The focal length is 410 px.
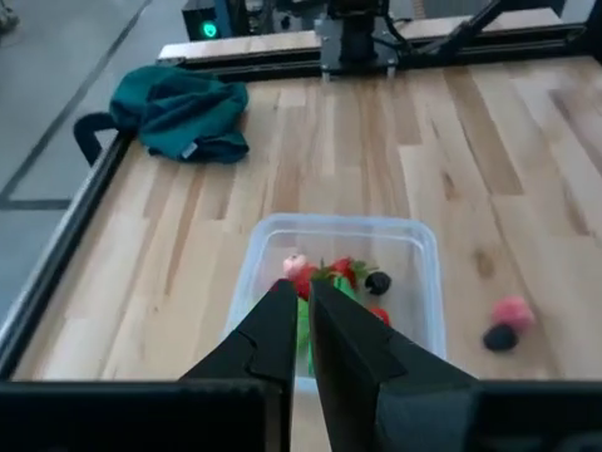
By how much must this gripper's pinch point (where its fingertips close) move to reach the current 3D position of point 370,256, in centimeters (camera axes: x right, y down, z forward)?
(7.0, 1.2, 32.4)

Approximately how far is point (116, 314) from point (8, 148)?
2339 mm

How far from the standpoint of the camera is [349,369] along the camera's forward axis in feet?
0.235

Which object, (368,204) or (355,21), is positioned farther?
(355,21)

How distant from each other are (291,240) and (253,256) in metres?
0.066

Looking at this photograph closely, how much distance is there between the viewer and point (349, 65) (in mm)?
691

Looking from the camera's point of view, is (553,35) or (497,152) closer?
(497,152)

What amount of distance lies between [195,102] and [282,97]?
0.159m

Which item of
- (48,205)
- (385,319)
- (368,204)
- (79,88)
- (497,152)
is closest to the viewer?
(385,319)

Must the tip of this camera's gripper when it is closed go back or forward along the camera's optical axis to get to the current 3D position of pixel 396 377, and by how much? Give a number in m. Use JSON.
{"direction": "back", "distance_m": 0.050}

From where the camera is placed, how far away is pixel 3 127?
231.1cm

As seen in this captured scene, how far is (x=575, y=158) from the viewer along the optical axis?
1.713 feet

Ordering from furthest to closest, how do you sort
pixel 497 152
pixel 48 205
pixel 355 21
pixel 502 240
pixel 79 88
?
pixel 79 88
pixel 48 205
pixel 355 21
pixel 497 152
pixel 502 240

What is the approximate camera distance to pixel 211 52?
2.630ft

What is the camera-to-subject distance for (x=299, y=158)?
565 mm

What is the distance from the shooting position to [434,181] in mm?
515

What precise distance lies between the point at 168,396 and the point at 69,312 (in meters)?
0.453

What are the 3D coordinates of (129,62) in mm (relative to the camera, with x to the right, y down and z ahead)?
(-1174, -1123, 2701)

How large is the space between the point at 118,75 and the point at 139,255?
2564mm

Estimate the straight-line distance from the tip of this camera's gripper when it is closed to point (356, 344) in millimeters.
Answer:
40

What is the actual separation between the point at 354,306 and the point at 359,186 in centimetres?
43.7

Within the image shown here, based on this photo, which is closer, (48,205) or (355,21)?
(355,21)

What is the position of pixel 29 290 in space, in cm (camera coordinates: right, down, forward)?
(-30.5, 7.2, 43.1)

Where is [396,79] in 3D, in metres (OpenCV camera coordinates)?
(0.158, -0.242, 0.685)

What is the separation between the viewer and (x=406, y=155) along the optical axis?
1.817 ft

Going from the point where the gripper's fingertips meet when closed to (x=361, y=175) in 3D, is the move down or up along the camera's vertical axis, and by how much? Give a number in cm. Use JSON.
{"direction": "up", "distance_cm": 8.5}

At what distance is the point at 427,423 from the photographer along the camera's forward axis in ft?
0.153
